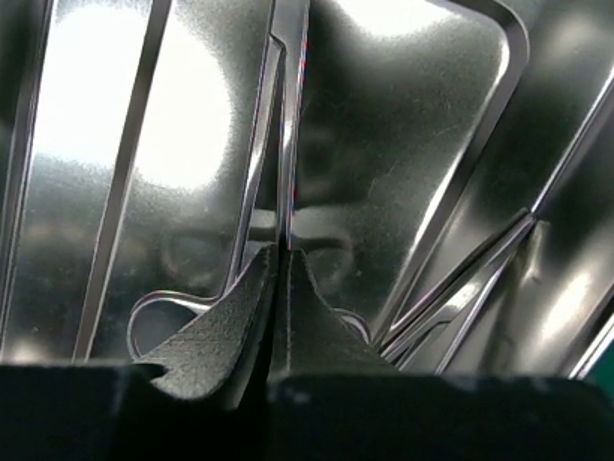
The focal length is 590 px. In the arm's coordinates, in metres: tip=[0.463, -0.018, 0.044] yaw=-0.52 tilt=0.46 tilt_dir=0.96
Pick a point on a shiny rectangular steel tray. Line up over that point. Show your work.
Shiny rectangular steel tray: at (550, 39)
Spot straight below the gripper: (285, 219)
Gap right in the image ~ 0.068 m
Gap up in the image ~ 0.052 m
Image right, in the arm's axes = (cos(yaw), sin(yaw)) = (cos(-0.52), sin(-0.52)) = (0.868, -0.497)
Image up, in the arm's axes = (-sin(yaw), cos(yaw)) = (0.497, 0.868)
Move = gap right * image right + gap up * image up = 0.068 * (0.868, -0.497) + 0.052 * (0.497, 0.868) = (0.085, 0.011) m
New position = tip + move = (0.463, -0.018) + (0.085, 0.011) = (0.548, -0.007) m
Distance to move = sqrt(0.085**2 + 0.011**2) = 0.086 m
Lined up already (within 0.02 m)? 0.086 >= 0.02, so no
